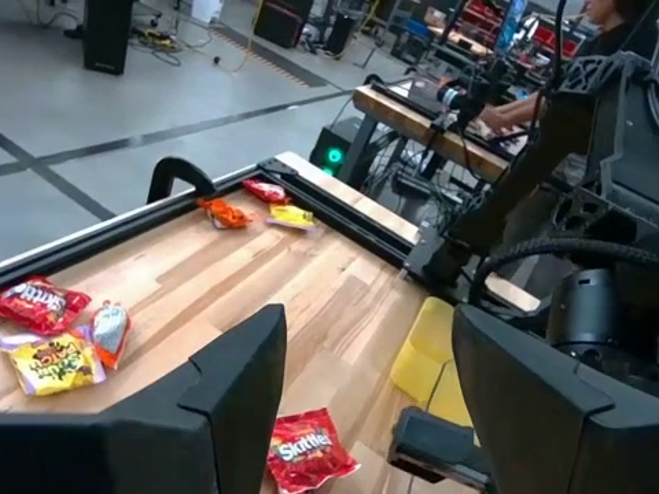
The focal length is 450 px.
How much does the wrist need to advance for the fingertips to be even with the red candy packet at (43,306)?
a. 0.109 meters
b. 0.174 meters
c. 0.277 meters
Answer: c
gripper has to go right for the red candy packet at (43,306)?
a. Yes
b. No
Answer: b
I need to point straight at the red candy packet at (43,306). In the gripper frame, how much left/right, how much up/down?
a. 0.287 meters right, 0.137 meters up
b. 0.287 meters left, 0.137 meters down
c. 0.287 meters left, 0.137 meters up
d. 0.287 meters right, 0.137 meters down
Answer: b
